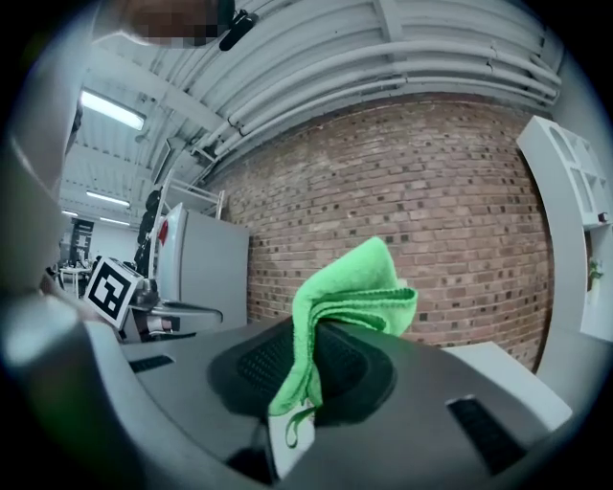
Input: Distance of the cloth at 340,306 from the lens?
Output: 94 mm or so.
Input: How far away does the spot at pixel 238,162 sit from the point where this was shot?
Output: Its depth is about 1533 mm.
Input: need distance the spot at pixel 214,200 to the cloth at 340,306
Output: I'd say 1718 mm.
